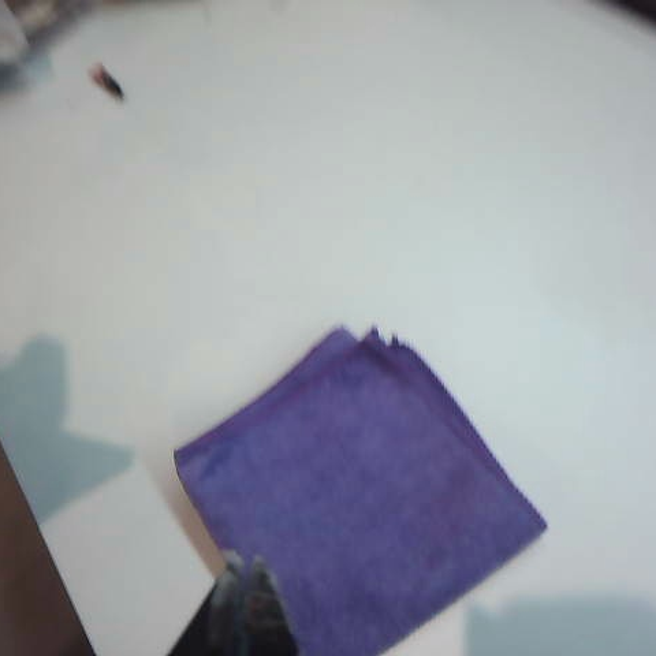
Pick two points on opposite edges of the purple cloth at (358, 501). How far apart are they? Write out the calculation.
Real size ≈ 15.7 cm
Opposite edges: (272, 388), (440, 609)
Apparent size = √((440 − 272)² + (609 − 388)²) = 278 px
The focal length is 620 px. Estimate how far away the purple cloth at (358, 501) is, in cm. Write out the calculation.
Distance from the camera = focal length × real size / apparent size = 620 × 15.7 / 278 = 35.0 cm
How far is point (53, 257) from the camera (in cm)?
50.9
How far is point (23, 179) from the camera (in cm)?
56.0
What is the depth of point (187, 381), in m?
0.428
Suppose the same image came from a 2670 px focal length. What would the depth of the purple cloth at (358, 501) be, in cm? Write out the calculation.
Distance from the camera = focal length × real size / apparent size = 2670 × 15.7 / 278 = 150.8 cm
